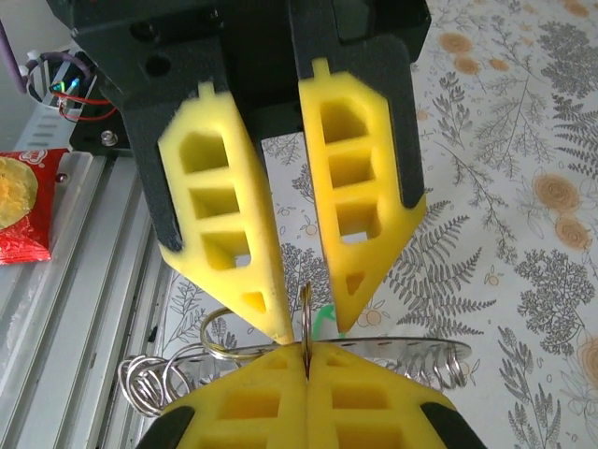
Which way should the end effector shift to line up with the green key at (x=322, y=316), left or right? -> Right.
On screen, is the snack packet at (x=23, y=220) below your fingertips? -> No.
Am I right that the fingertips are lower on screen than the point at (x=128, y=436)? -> No.
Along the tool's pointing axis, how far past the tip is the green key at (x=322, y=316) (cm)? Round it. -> 13 centimetres.
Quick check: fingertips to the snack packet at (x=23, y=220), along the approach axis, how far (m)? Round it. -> 0.16 metres.
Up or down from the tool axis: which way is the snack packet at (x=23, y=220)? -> Down.
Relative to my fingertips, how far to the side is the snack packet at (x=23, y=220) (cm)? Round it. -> Left: 20 centimetres.
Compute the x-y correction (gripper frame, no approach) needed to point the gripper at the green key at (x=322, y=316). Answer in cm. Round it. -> Right: 1 centimetre / down: 9 centimetres.
